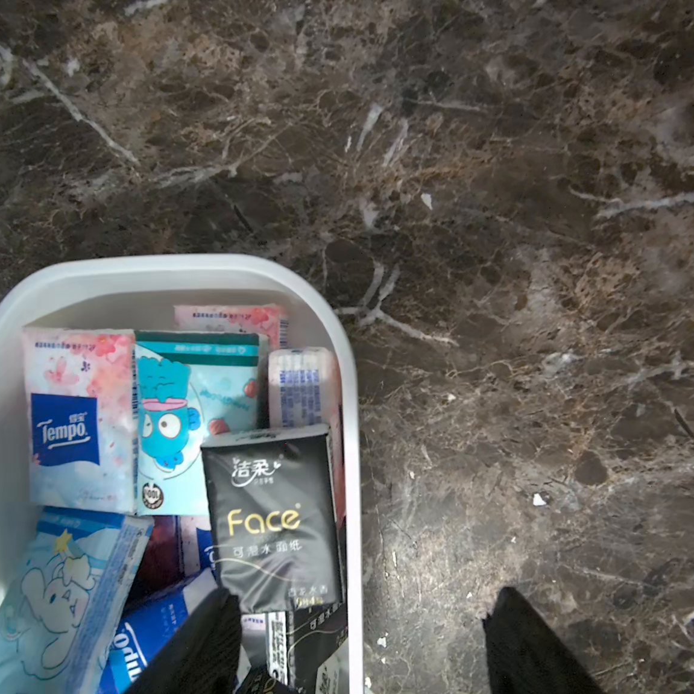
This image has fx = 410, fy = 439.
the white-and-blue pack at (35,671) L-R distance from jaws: Left by 13 centimetres.
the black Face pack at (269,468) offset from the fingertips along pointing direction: 6 centimetres.
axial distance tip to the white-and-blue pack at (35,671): 3 centimetres.
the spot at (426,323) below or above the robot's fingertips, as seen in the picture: Above.
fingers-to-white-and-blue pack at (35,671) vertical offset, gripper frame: Down by 8 centimetres.
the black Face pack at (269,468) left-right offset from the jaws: Left by 3 centimetres.
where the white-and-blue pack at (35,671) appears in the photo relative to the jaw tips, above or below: Below.
